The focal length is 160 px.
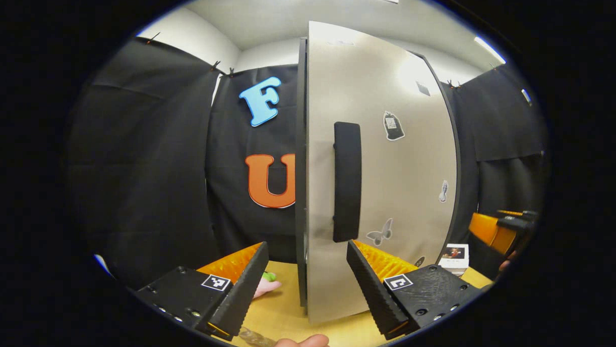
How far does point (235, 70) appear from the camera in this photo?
806 mm

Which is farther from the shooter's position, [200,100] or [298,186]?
[200,100]

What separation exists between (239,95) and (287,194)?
719mm

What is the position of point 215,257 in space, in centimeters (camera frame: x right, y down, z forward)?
(-52.8, 54.0, 67.4)

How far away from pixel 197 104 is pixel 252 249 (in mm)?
894

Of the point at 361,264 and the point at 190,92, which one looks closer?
the point at 361,264

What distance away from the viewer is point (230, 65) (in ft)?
2.580

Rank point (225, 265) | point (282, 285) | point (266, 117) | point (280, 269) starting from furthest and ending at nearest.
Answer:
1. point (266, 117)
2. point (280, 269)
3. point (282, 285)
4. point (225, 265)

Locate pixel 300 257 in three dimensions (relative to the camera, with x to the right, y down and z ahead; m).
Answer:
(-0.016, 0.181, 0.264)

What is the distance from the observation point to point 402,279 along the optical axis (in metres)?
0.061

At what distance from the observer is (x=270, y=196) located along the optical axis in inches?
29.19

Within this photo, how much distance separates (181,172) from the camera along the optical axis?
0.587 meters

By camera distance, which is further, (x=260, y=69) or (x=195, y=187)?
(x=260, y=69)

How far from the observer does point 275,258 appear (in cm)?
72.4

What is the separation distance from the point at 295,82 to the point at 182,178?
83.7 cm

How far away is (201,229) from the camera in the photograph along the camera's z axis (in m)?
0.646

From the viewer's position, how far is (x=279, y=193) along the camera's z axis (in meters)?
0.743

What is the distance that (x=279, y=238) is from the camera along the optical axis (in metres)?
0.721

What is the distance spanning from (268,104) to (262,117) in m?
0.092

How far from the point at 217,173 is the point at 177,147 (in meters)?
0.271

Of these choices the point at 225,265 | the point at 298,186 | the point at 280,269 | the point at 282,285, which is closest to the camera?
the point at 225,265

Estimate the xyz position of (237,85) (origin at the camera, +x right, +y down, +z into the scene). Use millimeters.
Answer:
(-450, -631, 795)

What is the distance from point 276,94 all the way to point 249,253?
89.6 cm
